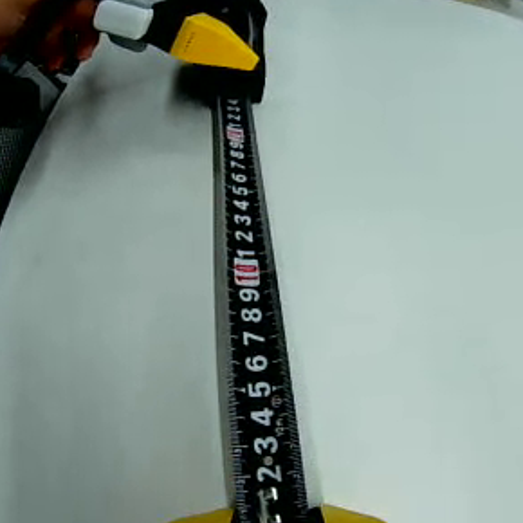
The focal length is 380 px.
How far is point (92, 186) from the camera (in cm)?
19.6
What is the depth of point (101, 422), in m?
0.140
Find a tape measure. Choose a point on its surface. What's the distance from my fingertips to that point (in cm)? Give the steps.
Where the fingertips would meet: pixel (288, 492), depth: about 12.5 cm
Tape measure: pixel (269, 496), depth: about 10.9 cm
Ahead = object depth - fingertip depth = 10.9 - 12.5 = -1.6 cm
Right of the fingertips: about -0.6 cm
Down from the fingertips: about -0.6 cm
Total distance = sqrt(ahead^2 + right^2 + down^2) = sqrt((-1.6)^2 + (-0.6)^2 + (-0.6)^2) = 1.8 cm
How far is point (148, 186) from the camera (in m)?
0.193
